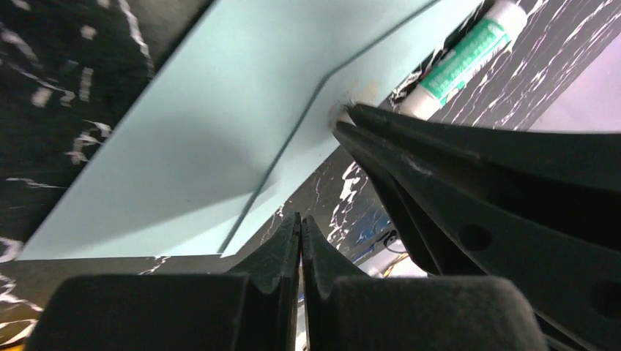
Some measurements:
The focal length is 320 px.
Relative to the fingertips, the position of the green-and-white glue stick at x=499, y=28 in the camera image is higher.
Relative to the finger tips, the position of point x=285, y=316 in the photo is lower.
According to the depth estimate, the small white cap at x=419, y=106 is 186 millimeters from the camera.
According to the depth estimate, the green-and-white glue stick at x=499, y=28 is 163 millimeters from the camera.
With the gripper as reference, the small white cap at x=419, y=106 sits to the right.
